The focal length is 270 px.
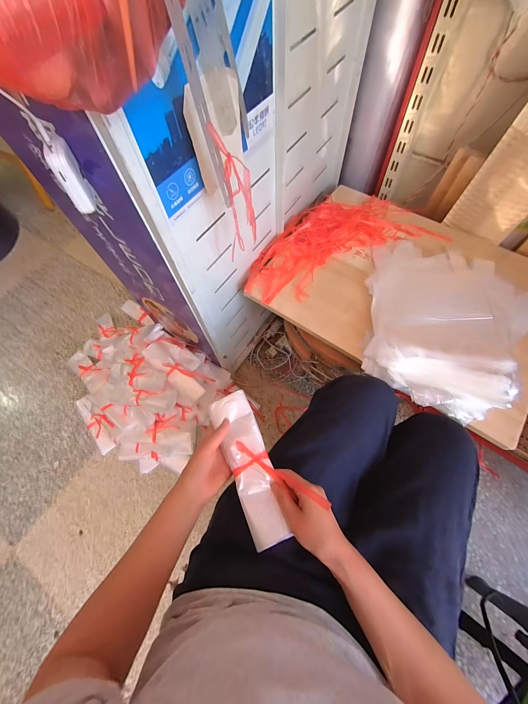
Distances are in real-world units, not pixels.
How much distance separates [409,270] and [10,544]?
1409mm

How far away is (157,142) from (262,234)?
0.374m

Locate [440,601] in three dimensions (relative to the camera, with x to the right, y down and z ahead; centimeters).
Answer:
(24.2, 34.3, 36.7)

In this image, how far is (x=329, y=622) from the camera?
0.323m

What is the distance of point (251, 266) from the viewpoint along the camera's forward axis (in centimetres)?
72.2

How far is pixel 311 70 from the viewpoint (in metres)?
0.529

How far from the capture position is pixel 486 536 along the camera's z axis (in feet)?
2.465

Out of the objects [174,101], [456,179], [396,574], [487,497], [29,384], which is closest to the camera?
[174,101]

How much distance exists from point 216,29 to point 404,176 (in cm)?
81.0

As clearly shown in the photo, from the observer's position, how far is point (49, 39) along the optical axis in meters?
0.170

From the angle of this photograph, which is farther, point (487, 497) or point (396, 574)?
point (487, 497)

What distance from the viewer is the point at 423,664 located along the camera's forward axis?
0.953 ft

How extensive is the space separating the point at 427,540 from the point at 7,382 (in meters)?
1.420

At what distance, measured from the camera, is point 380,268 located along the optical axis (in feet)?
2.212

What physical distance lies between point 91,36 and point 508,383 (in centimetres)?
69.5

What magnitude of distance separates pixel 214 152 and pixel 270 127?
23.8 cm

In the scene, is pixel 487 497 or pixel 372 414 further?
pixel 487 497

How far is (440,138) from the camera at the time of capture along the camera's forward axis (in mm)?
748

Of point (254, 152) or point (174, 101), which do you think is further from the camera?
point (254, 152)

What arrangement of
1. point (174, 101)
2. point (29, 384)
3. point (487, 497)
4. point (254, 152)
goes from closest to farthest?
1. point (174, 101)
2. point (254, 152)
3. point (487, 497)
4. point (29, 384)

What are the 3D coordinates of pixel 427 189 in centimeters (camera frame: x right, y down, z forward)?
(49.5, -49.0, 80.6)

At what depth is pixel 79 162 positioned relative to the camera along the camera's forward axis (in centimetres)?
35.6

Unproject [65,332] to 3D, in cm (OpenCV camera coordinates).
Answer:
(-83.5, -8.3, 112.2)
